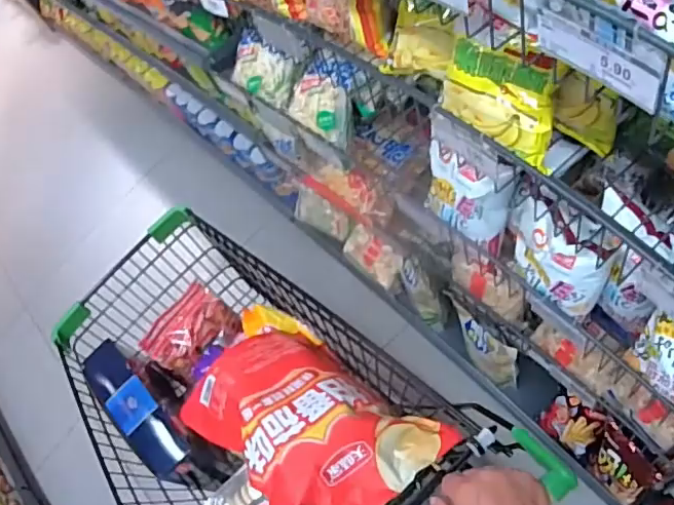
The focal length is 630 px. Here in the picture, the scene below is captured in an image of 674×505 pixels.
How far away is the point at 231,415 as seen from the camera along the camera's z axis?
3.005 feet

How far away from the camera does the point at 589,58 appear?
0.410m

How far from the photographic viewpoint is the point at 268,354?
0.970 metres

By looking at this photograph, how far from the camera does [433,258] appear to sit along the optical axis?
1.367 meters

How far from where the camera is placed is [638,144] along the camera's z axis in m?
0.728

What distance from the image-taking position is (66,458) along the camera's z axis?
1850mm
